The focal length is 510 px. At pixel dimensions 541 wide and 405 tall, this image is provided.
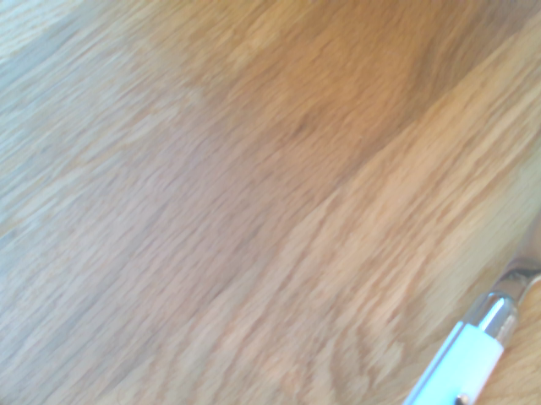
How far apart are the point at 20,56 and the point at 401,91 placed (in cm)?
11.7

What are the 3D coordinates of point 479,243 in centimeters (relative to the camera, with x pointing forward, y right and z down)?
(15.2, 6.1, 1.3)

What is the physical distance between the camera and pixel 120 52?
158mm

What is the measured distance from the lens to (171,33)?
0.16 meters

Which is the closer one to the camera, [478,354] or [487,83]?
[478,354]

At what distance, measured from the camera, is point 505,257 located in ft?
0.50

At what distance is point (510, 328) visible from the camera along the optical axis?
0.15 metres

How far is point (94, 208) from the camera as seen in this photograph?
5.87 inches

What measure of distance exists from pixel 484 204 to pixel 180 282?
0.304 feet

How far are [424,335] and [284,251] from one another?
0.05 meters

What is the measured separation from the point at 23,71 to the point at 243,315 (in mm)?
98

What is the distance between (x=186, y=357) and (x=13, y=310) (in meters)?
0.05

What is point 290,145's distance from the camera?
15.5cm

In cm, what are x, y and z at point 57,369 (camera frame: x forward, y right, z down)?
(14.1, -5.8, 4.7)

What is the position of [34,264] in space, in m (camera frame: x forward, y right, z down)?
(0.146, -0.067, 0.019)

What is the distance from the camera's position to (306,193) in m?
0.15

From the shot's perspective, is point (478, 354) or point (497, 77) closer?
point (478, 354)

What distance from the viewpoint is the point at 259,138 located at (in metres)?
0.15

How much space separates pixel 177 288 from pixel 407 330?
66 millimetres

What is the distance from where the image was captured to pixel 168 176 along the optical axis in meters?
0.15
